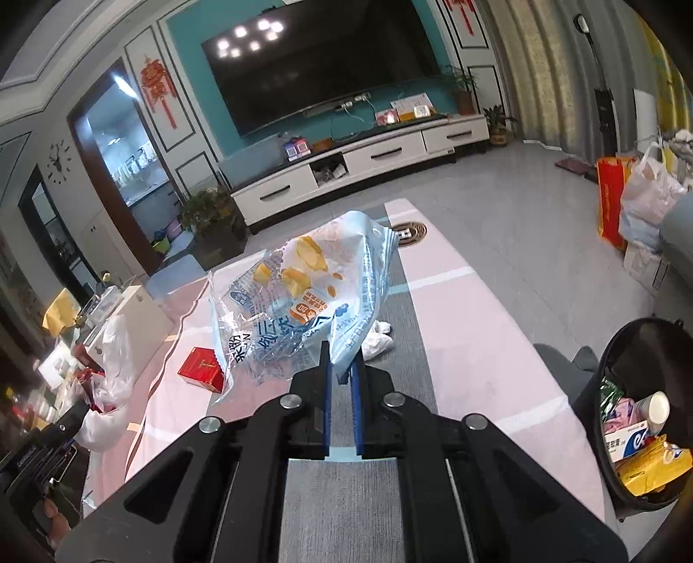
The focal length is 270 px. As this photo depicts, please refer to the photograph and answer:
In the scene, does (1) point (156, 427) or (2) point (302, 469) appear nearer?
(2) point (302, 469)

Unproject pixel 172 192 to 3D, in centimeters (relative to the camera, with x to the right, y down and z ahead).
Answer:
(-257.0, -134.6, 325.7)

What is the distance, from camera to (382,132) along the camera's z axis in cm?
166.7

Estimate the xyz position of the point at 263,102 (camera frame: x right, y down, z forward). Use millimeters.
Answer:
(-593, -1335, 1606)

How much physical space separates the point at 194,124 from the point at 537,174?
2550mm

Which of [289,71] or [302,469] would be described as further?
[289,71]

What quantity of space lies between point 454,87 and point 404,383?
239.9 centimetres

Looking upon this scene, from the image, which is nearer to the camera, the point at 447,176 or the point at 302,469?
the point at 302,469

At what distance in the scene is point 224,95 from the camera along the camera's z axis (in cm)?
151.3

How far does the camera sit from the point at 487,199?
1.24m

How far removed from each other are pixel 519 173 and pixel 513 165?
15.8cm

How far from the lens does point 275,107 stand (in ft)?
5.40

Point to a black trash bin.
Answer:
(640,415)

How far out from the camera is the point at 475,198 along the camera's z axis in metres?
1.29

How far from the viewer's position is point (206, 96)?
59.40 inches

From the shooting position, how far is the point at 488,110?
172.5 centimetres

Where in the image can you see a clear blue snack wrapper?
[302, 298]

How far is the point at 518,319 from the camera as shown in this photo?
66.9 centimetres

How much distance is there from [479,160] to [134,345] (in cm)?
223.9
